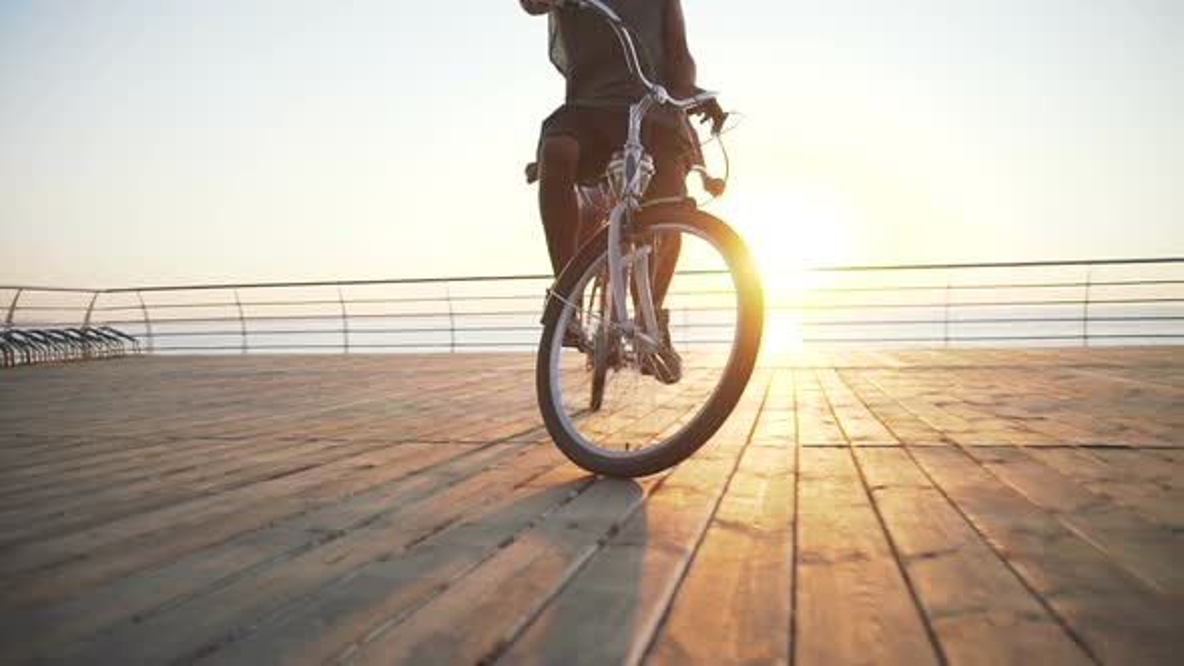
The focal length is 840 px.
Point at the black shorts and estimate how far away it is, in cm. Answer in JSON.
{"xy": [613, 139], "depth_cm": 239.4}
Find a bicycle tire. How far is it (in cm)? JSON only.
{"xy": [727, 374], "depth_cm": 191.8}
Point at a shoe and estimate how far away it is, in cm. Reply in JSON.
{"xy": [665, 356], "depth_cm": 222.4}
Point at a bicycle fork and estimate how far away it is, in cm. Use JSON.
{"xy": [639, 279], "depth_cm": 215.6}
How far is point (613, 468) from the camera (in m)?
2.000
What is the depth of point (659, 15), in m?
2.483
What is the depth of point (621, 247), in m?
2.135
